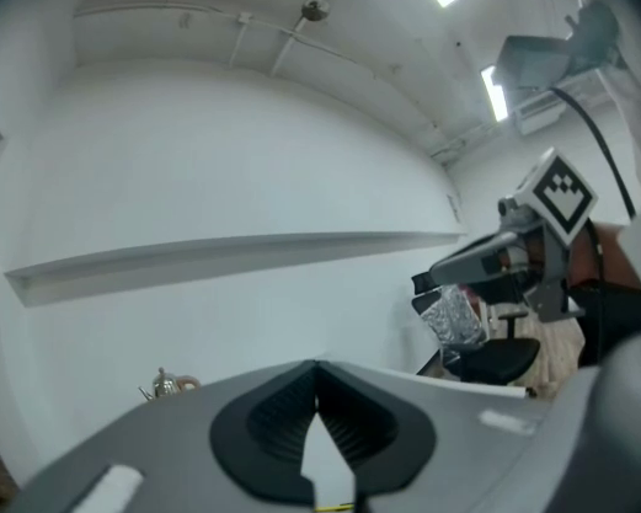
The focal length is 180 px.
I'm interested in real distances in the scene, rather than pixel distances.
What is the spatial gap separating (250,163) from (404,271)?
1.399m

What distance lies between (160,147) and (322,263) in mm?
1012

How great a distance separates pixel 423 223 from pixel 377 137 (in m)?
0.993

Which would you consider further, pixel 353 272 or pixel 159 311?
pixel 353 272

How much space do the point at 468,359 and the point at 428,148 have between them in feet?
10.097

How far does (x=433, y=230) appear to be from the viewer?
1.885m

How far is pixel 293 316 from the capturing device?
89.8 cm

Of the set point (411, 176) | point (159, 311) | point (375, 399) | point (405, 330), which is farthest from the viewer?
point (411, 176)

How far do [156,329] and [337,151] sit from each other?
1471mm

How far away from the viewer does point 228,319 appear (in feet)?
2.391

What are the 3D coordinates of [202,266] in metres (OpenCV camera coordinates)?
(-0.515, 0.035, 0.726)

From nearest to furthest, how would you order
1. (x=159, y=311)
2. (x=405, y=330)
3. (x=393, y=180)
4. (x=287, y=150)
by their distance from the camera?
(x=159, y=311) < (x=287, y=150) < (x=405, y=330) < (x=393, y=180)

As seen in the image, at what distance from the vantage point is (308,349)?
2.930 ft

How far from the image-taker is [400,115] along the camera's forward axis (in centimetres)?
187.0

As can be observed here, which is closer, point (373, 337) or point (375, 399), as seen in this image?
point (375, 399)

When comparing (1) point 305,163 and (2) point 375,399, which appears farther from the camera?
(1) point 305,163

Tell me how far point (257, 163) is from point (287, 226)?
369 mm

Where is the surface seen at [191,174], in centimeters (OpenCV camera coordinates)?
(-54.1, -36.5, 66.8)

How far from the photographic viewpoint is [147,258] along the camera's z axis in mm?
601

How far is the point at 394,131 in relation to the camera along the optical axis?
213.1 centimetres

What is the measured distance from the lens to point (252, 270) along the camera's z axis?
849mm

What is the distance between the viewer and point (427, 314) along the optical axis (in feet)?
3.690

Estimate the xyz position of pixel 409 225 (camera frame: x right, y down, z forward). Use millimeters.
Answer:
(765, -275, 1543)
